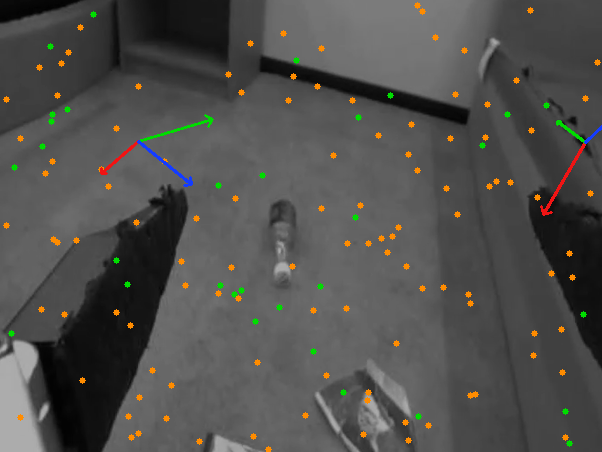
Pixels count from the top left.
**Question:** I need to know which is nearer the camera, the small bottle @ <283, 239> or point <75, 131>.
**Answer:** the small bottle @ <283, 239>

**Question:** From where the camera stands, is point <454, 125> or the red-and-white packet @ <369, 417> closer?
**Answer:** the red-and-white packet @ <369, 417>

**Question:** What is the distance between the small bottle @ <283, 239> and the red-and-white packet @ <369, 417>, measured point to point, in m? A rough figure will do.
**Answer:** 0.33 m

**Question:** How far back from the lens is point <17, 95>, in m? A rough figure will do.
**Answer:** 1.08 m

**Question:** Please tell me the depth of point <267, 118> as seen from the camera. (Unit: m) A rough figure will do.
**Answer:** 1.37 m

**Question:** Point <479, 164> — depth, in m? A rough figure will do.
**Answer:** 1.12 m

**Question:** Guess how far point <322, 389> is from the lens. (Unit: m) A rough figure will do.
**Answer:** 0.66 m

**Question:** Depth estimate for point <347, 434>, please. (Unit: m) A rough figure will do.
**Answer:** 0.59 m

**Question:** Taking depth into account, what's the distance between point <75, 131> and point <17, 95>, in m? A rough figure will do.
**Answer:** 0.14 m

